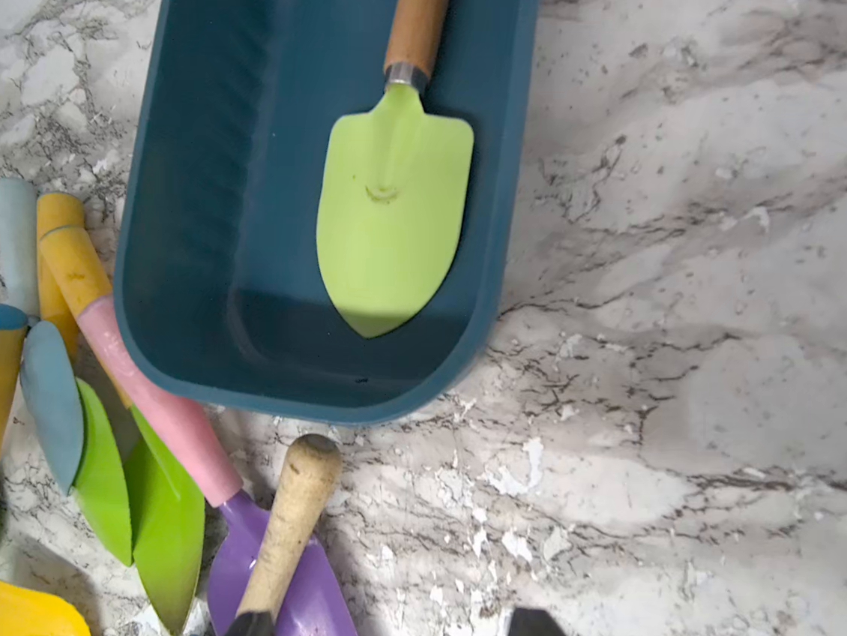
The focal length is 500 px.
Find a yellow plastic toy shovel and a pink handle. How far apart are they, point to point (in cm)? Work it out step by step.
Yellow plastic toy shovel: pixel (400, 153), depth ~ 22.6 cm
Pink handle: pixel (175, 415), depth ~ 22.0 cm
Gap across the image ~ 14.7 cm
Depth gap = 22.6 - 22.0 = 0.6 cm
Straight-line distance = sqrt(gap across the image**2 + depth gap**2) = sqrt(14.7**2 + 0.6**2) = 14.7 cm
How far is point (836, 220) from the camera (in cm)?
17.8
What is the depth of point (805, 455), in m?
0.17
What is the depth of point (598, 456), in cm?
19.7
